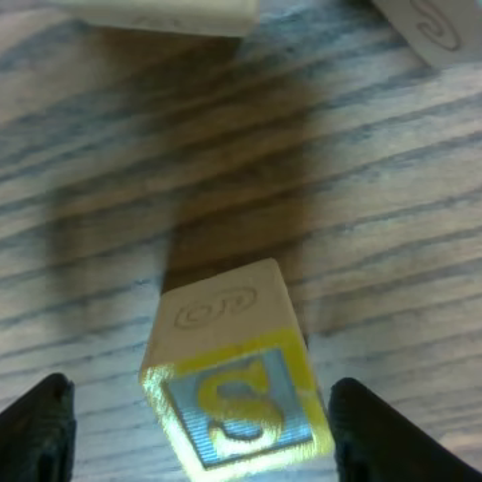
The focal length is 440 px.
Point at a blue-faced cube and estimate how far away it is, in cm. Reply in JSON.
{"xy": [226, 379], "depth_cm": 7.5}
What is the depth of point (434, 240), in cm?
10.0
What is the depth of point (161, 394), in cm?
7.7
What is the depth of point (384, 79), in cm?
8.8
